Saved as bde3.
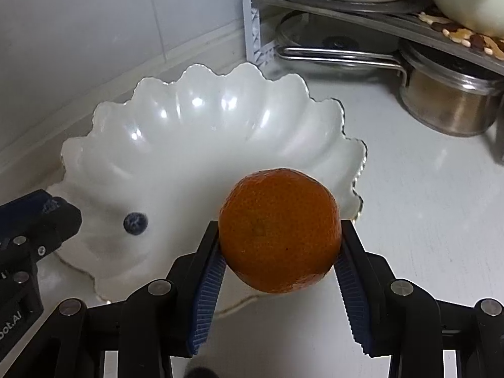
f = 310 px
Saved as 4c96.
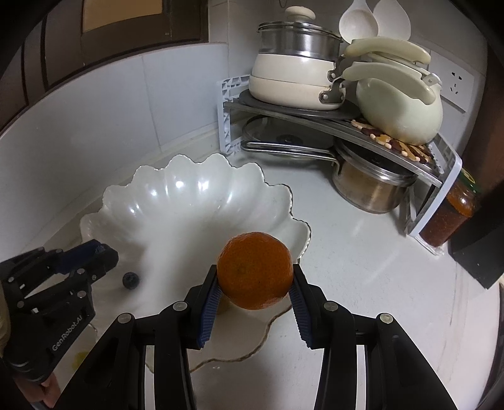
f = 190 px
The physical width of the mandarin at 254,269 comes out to 40 millimeters.
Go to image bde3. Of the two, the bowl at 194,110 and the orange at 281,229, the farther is the bowl.
